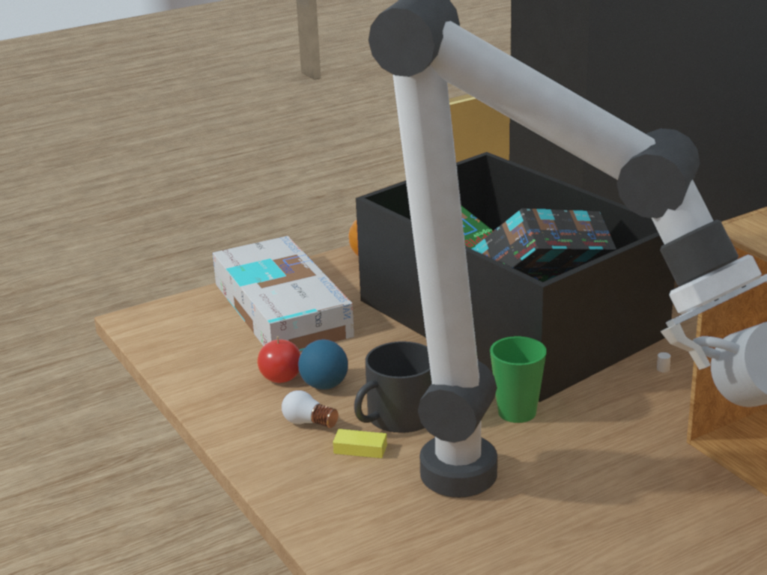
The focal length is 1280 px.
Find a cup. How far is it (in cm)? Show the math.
Position in the image: (517, 376)
Edges: (517, 337), (517, 422)
Size in the image = 422 − 337 = 85 px
Actual size ≈ 10.9 cm
Distance = focal length × actual size ÷ size in the image = 1280 × 10.9 ÷ 85 = 164.1 cm
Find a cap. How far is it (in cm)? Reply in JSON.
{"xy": [664, 362], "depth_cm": 171.8}
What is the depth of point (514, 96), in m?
1.286
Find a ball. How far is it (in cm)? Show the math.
Position in the image: (323, 364)
Edges: (323, 340), (323, 389)
Size in the image = 389 − 340 = 49 px
Actual size ≈ 6.5 cm
Distance = focal length × actual size ÷ size in the image = 1280 × 6.5 ÷ 49 = 169.8 cm
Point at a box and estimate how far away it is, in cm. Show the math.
Position in the image: (283, 293)
Edges: (246, 323), (318, 268)
Size in the image = √((318 − 246)² + (323 − 268)²) = 91 px
Actual size ≈ 13.7 cm
Distance = focal length × actual size ÷ size in the image = 1280 × 13.7 ÷ 91 = 192.7 cm
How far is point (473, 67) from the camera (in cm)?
127.9
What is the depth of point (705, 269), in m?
1.288
